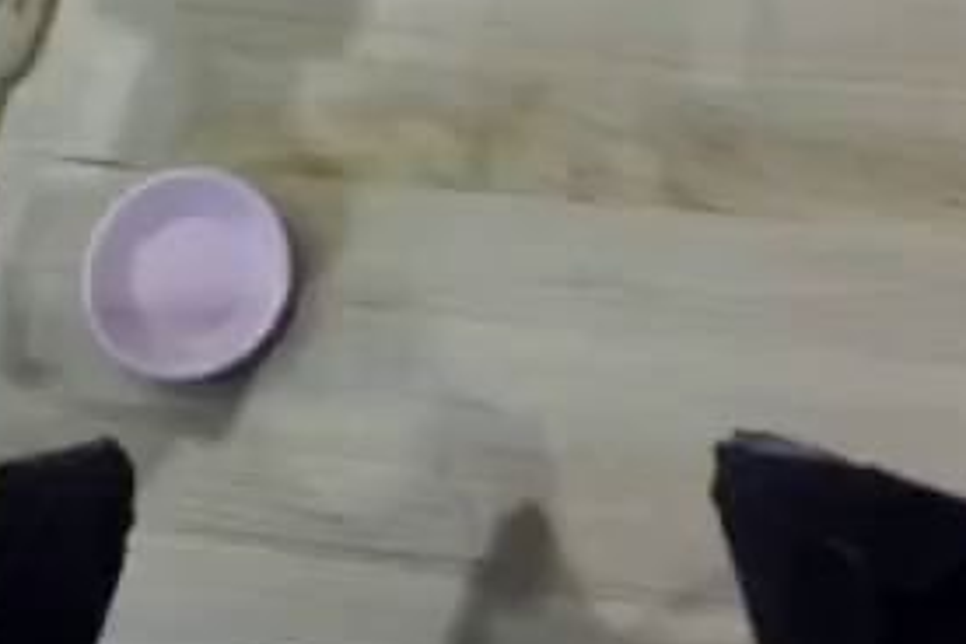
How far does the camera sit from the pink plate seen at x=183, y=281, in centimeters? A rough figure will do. 47
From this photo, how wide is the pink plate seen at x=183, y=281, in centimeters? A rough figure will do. 8
